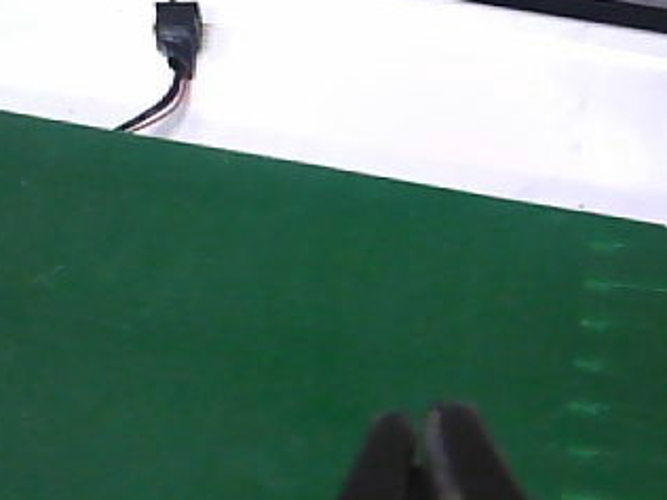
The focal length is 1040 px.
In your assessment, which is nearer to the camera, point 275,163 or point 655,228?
point 655,228

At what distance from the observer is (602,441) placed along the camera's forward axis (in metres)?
0.302

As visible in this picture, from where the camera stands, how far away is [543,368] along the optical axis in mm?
316

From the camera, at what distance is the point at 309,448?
306mm

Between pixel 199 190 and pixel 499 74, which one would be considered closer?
pixel 199 190

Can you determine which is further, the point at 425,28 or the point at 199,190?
the point at 425,28

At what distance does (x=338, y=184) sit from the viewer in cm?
36.0

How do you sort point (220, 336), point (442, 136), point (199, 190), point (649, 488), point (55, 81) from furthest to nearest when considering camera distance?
point (55, 81)
point (442, 136)
point (199, 190)
point (220, 336)
point (649, 488)

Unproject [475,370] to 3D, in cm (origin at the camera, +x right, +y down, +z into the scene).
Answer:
(4.4, 3.7, 31.7)

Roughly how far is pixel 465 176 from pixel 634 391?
16.1cm

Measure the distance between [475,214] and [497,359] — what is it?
0.056 meters

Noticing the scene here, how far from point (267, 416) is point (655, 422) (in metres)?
0.115

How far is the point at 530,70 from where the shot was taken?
48.6cm

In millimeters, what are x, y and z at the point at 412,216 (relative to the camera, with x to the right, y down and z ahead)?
(27, -11, 351)

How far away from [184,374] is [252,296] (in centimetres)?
3.3

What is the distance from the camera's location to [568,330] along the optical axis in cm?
32.3

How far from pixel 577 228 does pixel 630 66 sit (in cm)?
17.1

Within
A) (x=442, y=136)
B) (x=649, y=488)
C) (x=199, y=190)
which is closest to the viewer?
(x=649, y=488)

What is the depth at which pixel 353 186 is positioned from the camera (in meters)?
0.359

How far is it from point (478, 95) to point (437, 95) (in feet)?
0.061

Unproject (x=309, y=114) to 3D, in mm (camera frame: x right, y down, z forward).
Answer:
(-11, -62, 475)

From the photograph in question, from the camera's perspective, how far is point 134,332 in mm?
331

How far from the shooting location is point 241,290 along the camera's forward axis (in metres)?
0.337
